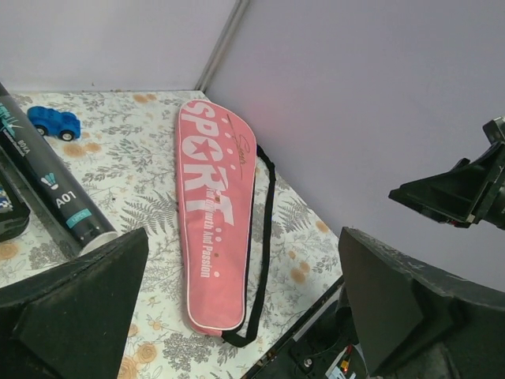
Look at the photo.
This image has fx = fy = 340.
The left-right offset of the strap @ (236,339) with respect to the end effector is 0.017 metres left.
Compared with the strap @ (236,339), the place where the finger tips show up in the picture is higher.
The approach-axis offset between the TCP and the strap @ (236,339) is 0.085 metres.
